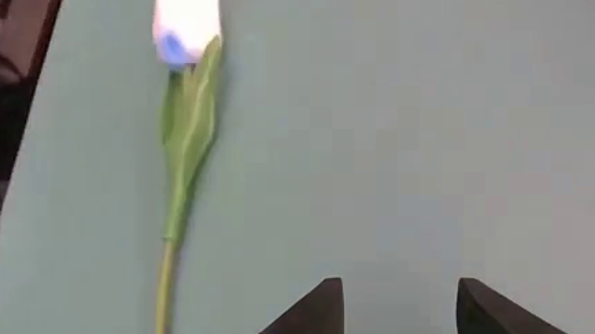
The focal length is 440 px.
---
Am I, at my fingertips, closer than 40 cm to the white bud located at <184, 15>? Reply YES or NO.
YES

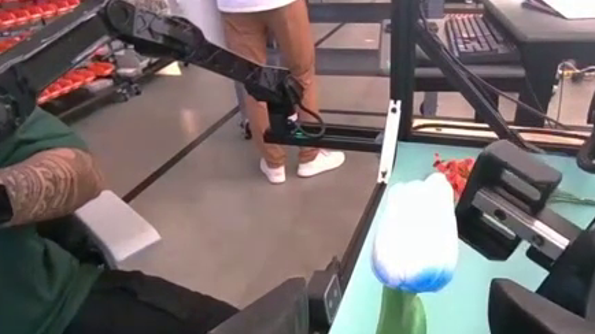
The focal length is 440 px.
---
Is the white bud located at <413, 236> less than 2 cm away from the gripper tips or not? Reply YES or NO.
NO

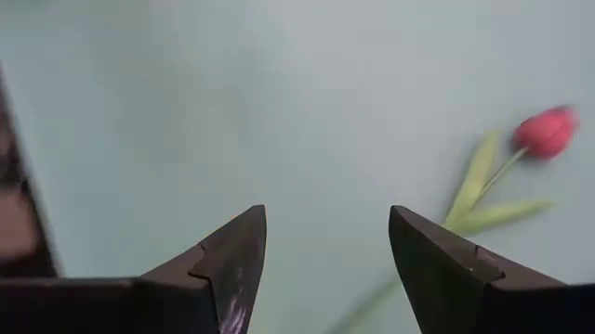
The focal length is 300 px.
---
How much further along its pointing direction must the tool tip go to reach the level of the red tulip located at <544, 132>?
approx. 13.9 cm

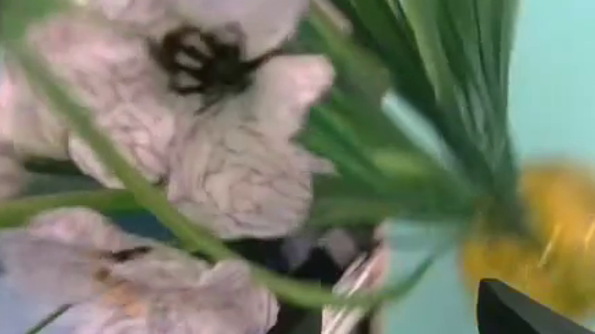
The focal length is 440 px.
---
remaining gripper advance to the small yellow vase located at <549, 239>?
approx. 6.5 cm

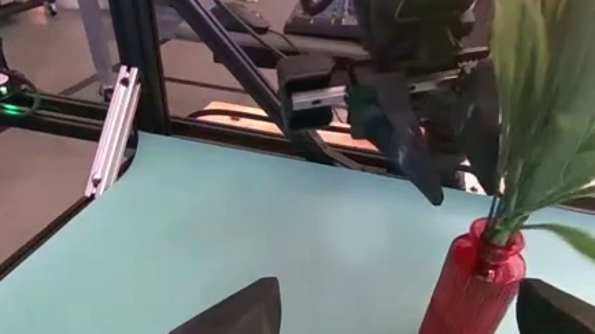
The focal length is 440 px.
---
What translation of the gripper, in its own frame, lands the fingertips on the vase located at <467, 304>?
right by 5.9 cm, down by 9.6 cm, forward by 15.8 cm

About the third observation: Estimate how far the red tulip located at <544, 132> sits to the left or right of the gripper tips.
right by 18.4 cm

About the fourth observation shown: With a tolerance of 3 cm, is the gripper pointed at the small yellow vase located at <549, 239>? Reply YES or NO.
NO

